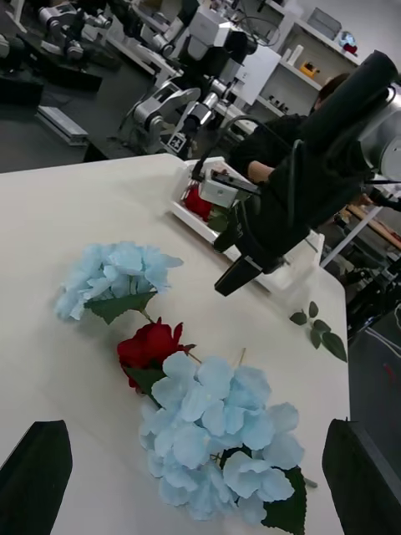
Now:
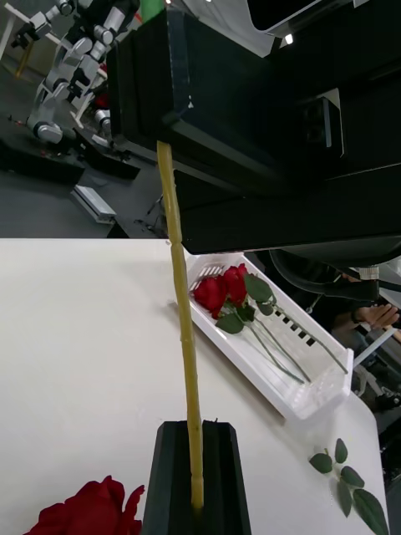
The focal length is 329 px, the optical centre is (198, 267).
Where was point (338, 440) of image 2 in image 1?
[311, 302]
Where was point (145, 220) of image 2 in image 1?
[119, 136]
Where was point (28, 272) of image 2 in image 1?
[47, 198]
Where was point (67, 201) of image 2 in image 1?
[34, 126]
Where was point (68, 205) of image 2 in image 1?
[35, 129]
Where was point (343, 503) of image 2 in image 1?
[315, 342]
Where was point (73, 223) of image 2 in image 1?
[46, 149]
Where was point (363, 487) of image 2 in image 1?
[330, 331]
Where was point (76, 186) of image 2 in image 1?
[39, 107]
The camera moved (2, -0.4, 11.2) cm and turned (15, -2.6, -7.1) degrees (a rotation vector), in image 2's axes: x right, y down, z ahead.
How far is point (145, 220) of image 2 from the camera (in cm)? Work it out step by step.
In image 1: (119, 136)
Lens distortion: small
Corrected for the turn = (119, 136) rotated by (-15, 2.6, 7.1) degrees = (150, 222)
Parallax in x = 150 - 145 = 5 px, too small to triangulate
Estimated depth: about 331.1 cm
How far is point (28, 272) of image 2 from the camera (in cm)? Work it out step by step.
In image 1: (47, 198)
Lens distortion: small
Corrected for the turn = (47, 198) rotated by (-15, 2.6, 7.1) degrees = (72, 269)
Parallax in x = 72 - 28 = 44 px
Pixels from centre = 72 - 198 = -126 px
Depth = (focal length * move right - pixels from centre * move ahead) / parallax = (329 * 2 - (-126) * 11.2) / 44 = (658 - (-1411.2)) / 44 = 2069.2 / 44 = 47.0 cm
